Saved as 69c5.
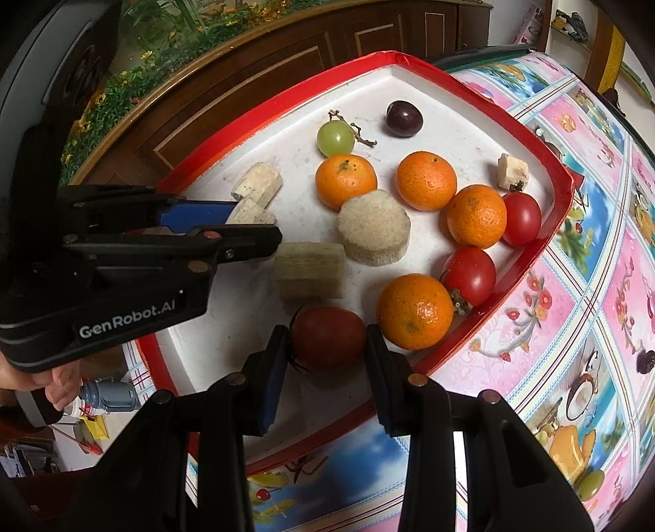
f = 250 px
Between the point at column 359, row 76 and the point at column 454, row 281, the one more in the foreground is the point at column 454, row 281.
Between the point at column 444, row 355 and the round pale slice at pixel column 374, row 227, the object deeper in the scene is the round pale slice at pixel column 374, row 227.
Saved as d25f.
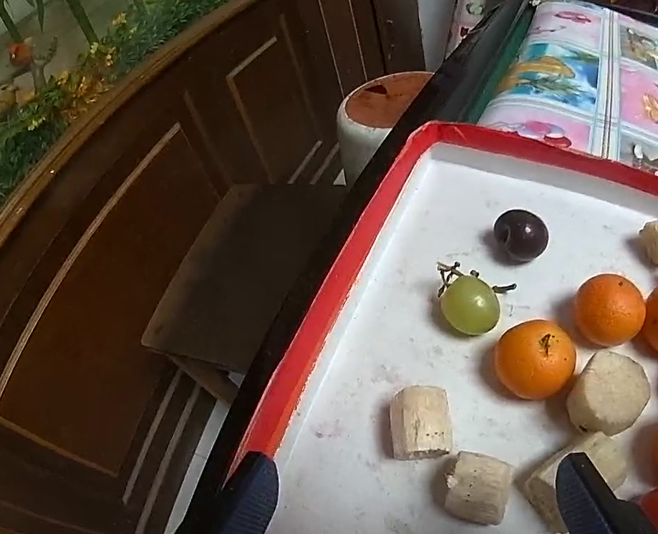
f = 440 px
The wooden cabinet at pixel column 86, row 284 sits seventy-two centimetres from the camera.
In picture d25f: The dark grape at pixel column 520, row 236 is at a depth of twenty centimetres.
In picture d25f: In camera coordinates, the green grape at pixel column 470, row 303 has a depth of nineteen centimetres.
